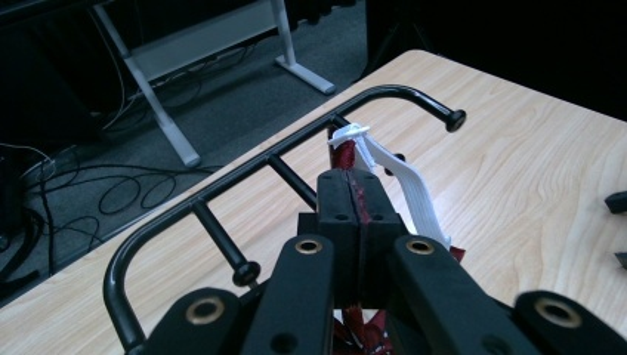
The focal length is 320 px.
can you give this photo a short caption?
robot gripper over a black metal rack on a table
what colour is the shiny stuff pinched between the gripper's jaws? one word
red
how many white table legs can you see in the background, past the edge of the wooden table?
two of them
I'm trying to tell which is farther from the camera, the spot at pixel (299, 191) or the spot at pixel (85, 175). Reply in plain English.
Comparing how far the spot at pixel (299, 191) and the spot at pixel (85, 175) are from the camera, the farther is the spot at pixel (85, 175).
Let me check the distance from the black rack at (253, 163) to the spot at pixel (299, 191). Reply in plain English.
The straight-line distance between the black rack at (253, 163) and the spot at pixel (299, 191) is 1.2 inches.
whats closer to the camera the spot at pixel (30, 210) or the spot at pixel (507, 207)
Reply in plain English.
Between the spot at pixel (507, 207) and the spot at pixel (30, 210), the nearer to the camera turns out to be the spot at pixel (507, 207).
